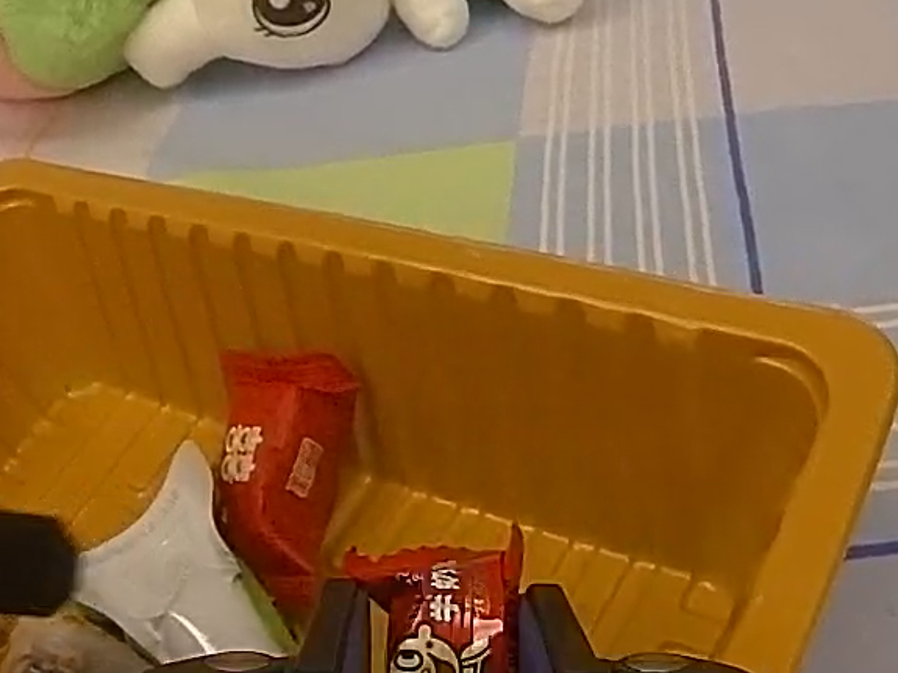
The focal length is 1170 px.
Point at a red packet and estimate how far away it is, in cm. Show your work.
Position in the image: (289, 472)
Edge pixels: (216, 484), (339, 491)
Apparent size = sqrt((339 - 216)^2 + (491 - 484)^2) = 123 px
True size: about 3.0 cm
Distance = focal length * true size / apparent size = 1170 * 3.0 / 123 = 28.5 cm
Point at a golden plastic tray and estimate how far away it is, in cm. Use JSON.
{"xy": [602, 331], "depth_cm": 23.4}
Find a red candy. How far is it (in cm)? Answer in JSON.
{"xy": [438, 659], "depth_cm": 13.6}
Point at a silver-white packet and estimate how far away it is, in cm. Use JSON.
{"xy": [172, 566], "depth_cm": 25.6}
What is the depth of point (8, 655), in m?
0.262
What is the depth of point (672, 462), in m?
0.243
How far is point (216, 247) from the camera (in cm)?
28.8
